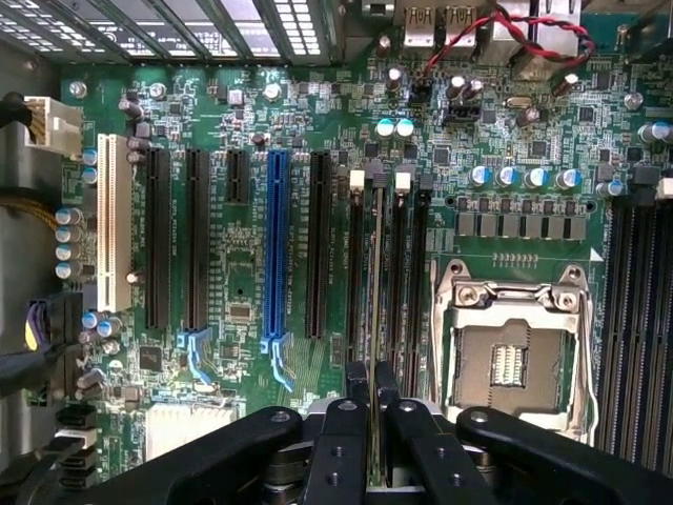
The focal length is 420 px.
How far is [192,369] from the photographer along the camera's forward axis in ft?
0.65

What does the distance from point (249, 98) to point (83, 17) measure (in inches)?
2.88

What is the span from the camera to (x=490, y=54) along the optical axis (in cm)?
18.3

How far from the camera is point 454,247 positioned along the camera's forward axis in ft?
0.66

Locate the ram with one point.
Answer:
(376, 275)

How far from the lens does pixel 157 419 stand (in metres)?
0.21

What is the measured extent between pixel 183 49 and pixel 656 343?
0.863 feet

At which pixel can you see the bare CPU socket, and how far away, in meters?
(509, 363), 0.202 meters

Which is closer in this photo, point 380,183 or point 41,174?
point 380,183

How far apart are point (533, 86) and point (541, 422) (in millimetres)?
162

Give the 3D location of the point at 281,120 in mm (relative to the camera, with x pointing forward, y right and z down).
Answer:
(204, -27, -68)

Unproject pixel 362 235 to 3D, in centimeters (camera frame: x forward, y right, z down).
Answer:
(20.1, 1.3, -1.1)

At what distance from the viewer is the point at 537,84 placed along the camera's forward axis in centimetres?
19.5

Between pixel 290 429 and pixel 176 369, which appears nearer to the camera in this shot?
pixel 290 429

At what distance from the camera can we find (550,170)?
0.646 ft

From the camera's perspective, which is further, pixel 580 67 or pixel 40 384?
pixel 580 67

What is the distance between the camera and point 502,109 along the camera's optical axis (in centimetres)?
19.7

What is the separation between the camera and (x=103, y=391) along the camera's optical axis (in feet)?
0.72

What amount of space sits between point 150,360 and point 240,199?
97 millimetres
